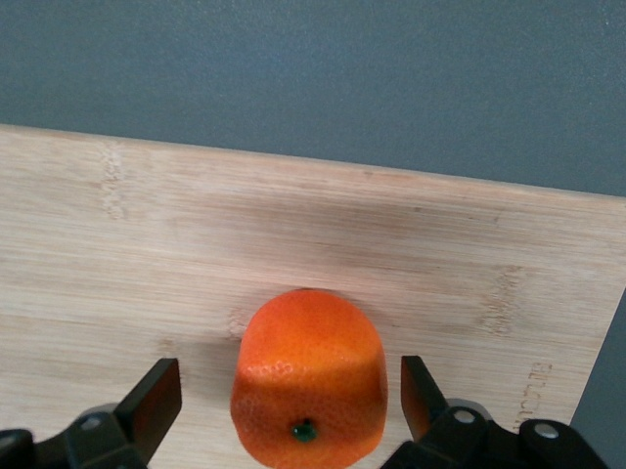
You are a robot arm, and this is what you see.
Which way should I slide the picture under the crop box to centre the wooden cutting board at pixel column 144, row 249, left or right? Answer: right
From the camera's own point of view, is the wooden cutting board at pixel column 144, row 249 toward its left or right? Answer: left
